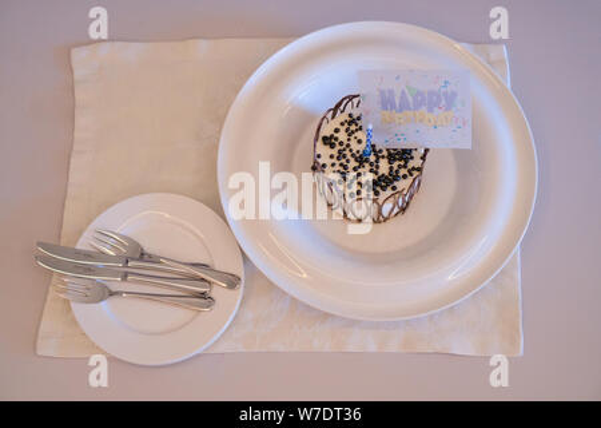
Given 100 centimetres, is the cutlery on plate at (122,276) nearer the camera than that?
yep
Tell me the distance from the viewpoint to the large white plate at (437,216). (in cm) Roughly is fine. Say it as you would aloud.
sixty-six centimetres
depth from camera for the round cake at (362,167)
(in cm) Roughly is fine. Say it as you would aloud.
sixty-four centimetres
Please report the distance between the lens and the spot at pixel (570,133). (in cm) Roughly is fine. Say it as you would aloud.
sixty-nine centimetres
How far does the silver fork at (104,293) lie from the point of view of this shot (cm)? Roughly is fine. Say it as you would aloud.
sixty-one centimetres
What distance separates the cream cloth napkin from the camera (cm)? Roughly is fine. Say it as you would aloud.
seventy centimetres
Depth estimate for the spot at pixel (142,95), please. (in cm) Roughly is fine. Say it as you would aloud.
seventy-two centimetres
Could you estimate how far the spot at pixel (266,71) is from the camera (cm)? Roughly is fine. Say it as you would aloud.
sixty-five centimetres
